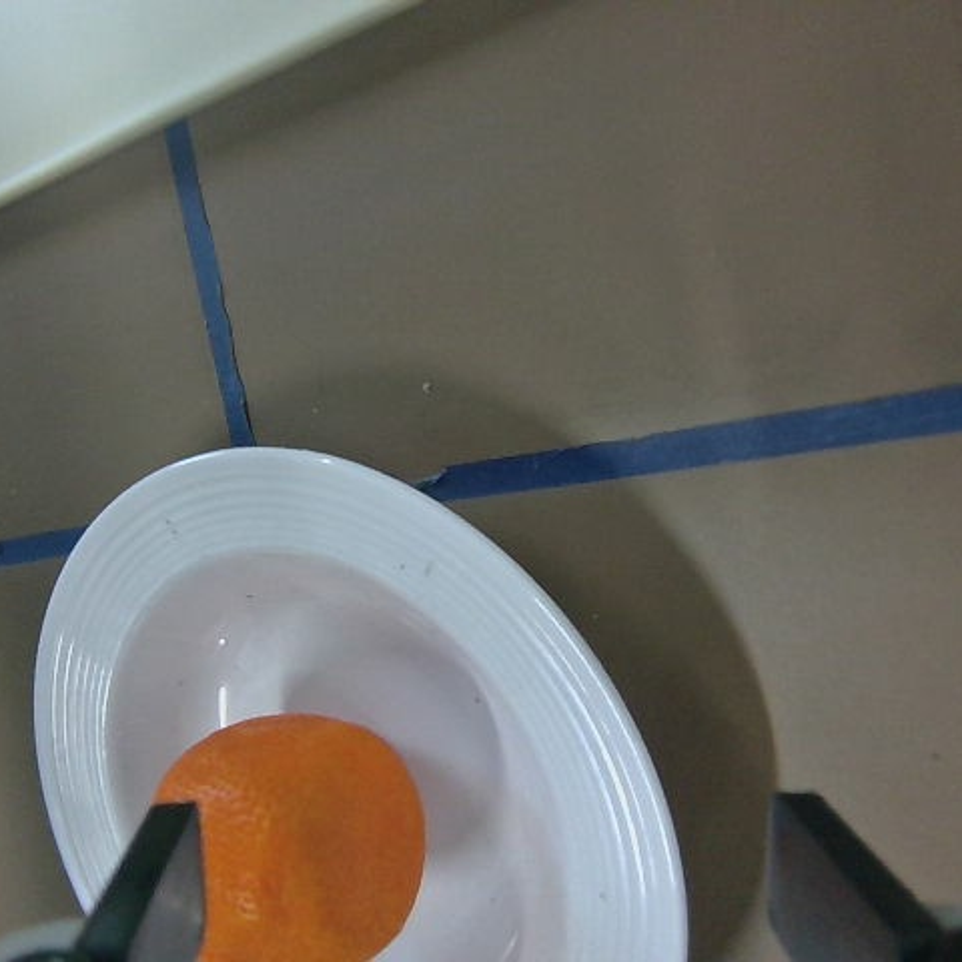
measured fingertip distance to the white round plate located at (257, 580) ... 13.5 cm.
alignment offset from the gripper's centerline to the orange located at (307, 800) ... 3.9 cm to the left, 3.5 cm down.
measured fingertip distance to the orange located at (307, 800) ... 9.5 cm.
